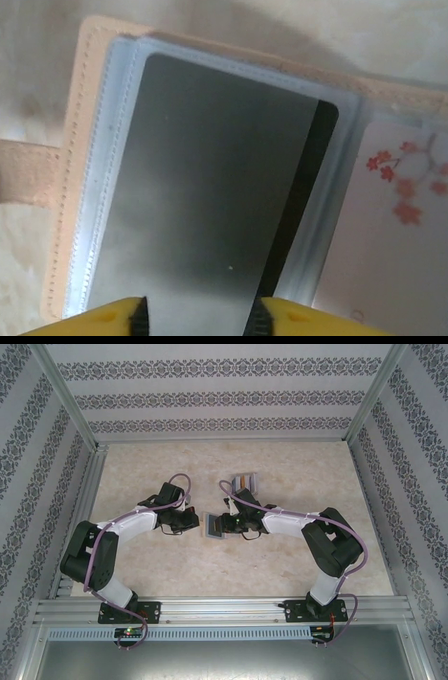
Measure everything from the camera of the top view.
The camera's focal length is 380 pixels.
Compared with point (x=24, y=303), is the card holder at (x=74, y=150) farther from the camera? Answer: No
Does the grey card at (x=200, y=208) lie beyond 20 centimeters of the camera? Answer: No
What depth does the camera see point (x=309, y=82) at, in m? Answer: 0.099 meters
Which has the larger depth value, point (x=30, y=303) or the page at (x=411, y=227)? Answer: Point (x=30, y=303)
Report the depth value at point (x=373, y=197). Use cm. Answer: 9.8 centimeters
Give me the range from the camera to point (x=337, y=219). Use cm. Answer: 10.3 centimeters
